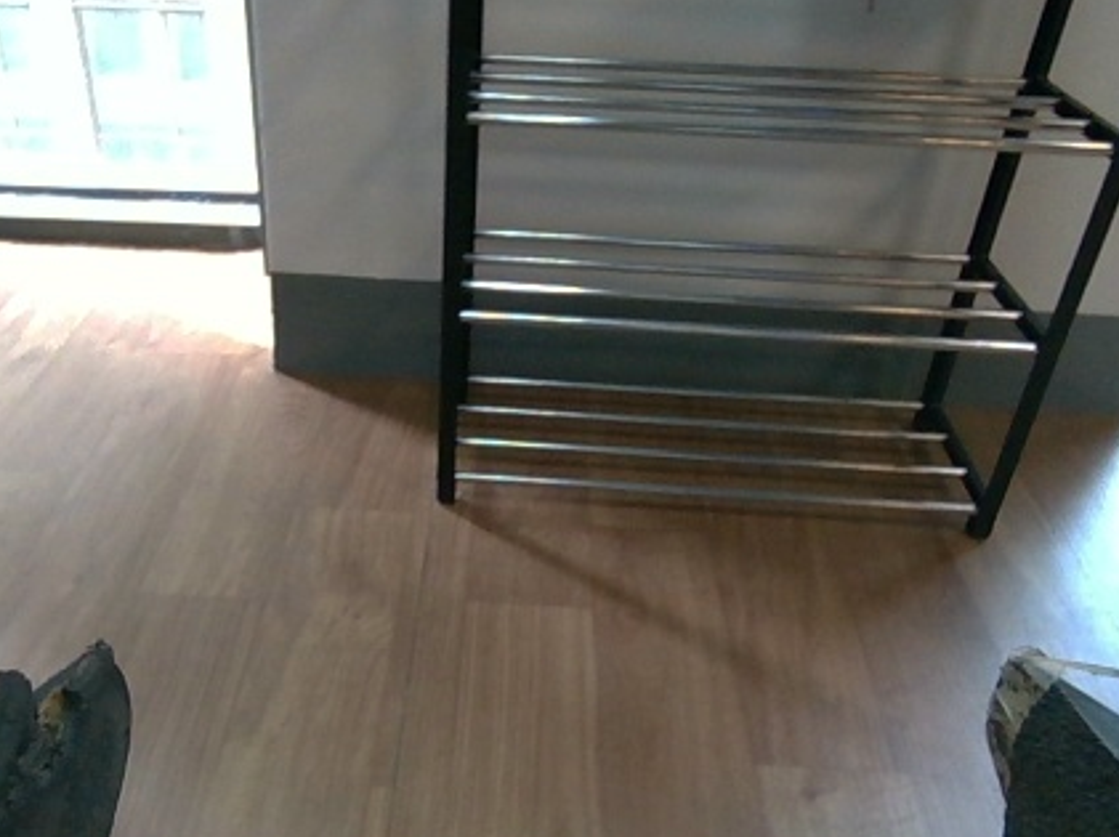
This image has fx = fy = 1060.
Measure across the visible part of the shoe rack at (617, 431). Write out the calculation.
Physical size ≈ 51.6 cm
Edge pixels: (447, 153), (1111, 216)
Size in the image = √((1111 - 447)² + (216 - 153)²) = 667 px
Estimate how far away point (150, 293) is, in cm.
138.1
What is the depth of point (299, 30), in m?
1.031
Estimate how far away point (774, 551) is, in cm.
92.6
